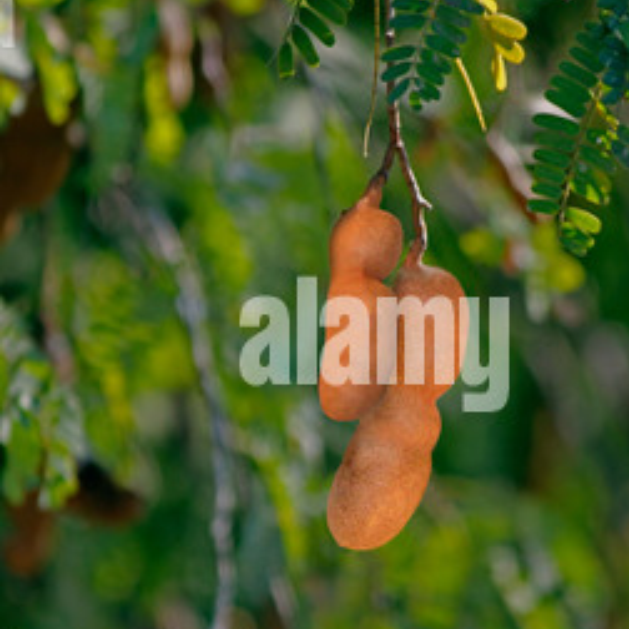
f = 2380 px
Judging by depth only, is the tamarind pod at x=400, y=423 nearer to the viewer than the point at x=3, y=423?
Yes.
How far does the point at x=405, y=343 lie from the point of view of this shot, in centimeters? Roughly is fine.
I'd estimate 78 cm.
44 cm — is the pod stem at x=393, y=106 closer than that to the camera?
No.
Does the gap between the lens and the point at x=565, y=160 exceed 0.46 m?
Yes.
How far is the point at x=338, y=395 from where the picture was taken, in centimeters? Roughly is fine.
About 79 cm from the camera.
